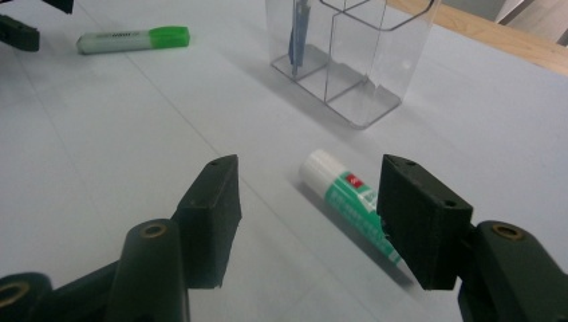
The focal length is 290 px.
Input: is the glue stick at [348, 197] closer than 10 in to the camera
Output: yes
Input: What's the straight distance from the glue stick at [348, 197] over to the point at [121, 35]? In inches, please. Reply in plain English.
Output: Measured point to point, the glue stick at [348, 197] and the point at [121, 35] are 12.0 in apart.
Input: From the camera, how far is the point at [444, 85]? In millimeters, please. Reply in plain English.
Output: The distance between the lens and the point at [444, 85] is 273 mm.
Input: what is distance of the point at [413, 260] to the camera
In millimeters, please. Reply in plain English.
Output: The estimated depth of the point at [413, 260] from the camera is 82 mm.
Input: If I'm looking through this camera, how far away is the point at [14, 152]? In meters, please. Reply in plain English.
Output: In this image, the depth of the point at [14, 152] is roughly 0.237 m.
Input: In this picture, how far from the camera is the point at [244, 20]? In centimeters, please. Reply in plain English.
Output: In camera coordinates, the point at [244, 20] has a depth of 35.9 cm.
